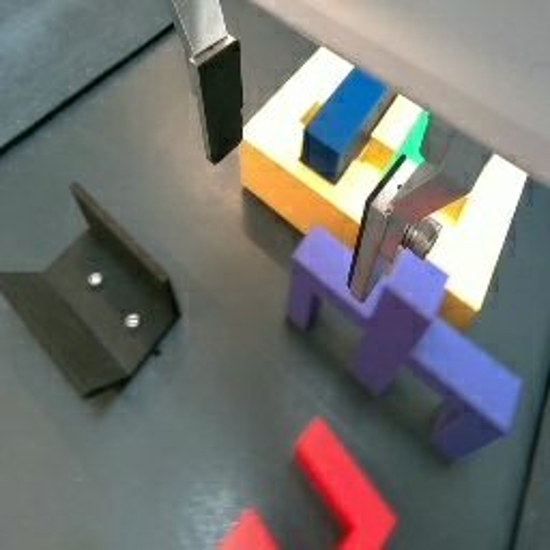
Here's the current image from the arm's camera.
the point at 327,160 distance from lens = 28.0cm.
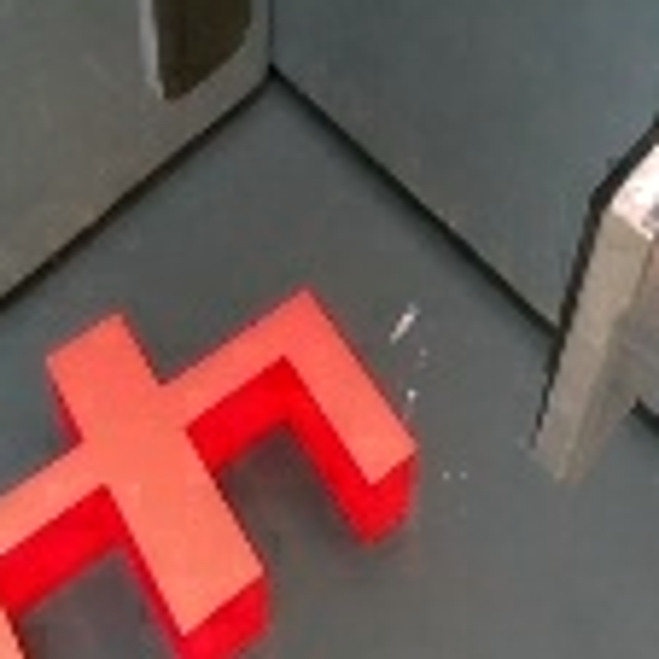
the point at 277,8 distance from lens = 44.8cm.
